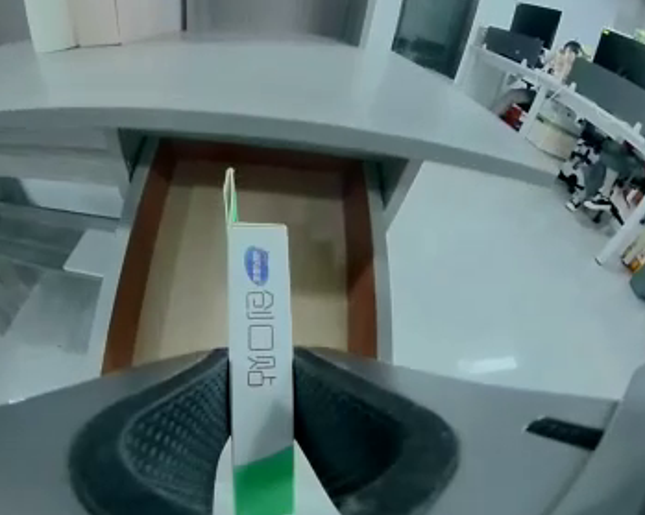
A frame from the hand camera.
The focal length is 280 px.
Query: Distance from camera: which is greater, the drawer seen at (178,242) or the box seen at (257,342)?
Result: the drawer
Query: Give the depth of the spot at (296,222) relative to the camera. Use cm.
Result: approx. 25.9 cm
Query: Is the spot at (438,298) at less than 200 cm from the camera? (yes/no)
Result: yes
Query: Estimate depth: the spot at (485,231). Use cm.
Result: approx. 133.4 cm
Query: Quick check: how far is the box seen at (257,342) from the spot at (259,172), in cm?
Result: approx. 20.2 cm
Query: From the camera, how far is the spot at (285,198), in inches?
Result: approx. 10.4 in
